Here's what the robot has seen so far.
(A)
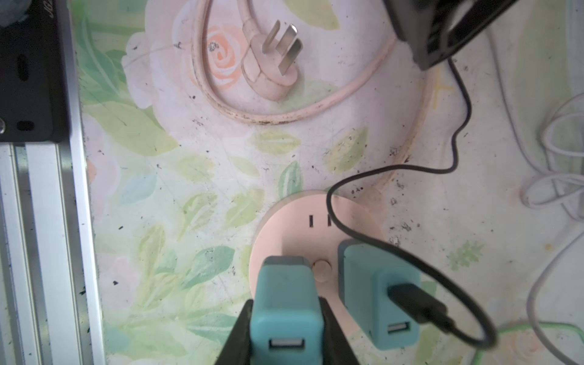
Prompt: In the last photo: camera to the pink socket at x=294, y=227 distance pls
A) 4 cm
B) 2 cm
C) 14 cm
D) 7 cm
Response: C) 14 cm

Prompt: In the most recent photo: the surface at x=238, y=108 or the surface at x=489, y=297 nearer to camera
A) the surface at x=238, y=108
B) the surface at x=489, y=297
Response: A) the surface at x=238, y=108

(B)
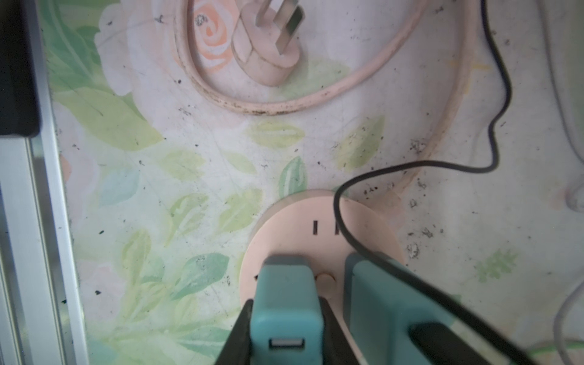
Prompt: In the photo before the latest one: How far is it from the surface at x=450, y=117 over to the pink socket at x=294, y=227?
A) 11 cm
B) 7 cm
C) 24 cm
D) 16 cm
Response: D) 16 cm

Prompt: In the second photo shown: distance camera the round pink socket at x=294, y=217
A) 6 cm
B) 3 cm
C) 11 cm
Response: C) 11 cm

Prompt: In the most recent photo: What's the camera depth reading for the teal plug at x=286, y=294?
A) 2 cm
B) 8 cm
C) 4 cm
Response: B) 8 cm

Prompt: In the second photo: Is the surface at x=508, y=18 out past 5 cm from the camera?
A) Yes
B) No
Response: A) Yes

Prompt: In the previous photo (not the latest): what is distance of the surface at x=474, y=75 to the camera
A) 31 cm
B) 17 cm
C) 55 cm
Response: B) 17 cm

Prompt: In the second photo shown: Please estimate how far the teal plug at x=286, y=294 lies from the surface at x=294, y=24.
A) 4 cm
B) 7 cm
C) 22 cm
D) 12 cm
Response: D) 12 cm

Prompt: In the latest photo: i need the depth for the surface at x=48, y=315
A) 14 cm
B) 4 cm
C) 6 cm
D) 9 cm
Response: A) 14 cm

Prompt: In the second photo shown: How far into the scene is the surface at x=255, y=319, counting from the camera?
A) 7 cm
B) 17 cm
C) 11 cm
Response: A) 7 cm

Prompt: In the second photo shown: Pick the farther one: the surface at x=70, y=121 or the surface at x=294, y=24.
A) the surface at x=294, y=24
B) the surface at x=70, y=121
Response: B) the surface at x=70, y=121

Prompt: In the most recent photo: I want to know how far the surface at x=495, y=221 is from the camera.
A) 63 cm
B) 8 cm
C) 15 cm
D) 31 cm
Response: C) 15 cm

